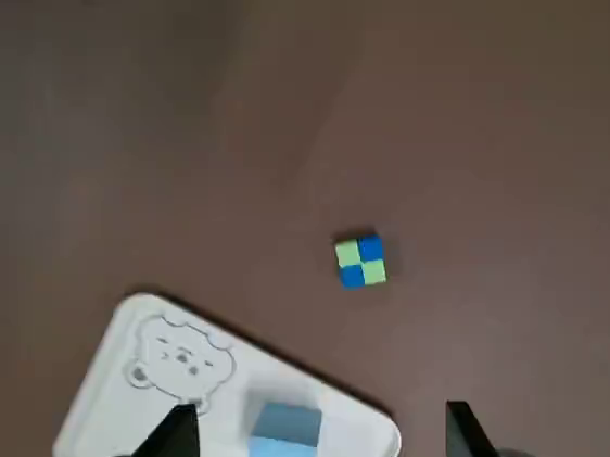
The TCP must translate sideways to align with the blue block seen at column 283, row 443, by 5.0 cm left.
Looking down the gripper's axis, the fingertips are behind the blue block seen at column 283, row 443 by 20.5 cm.
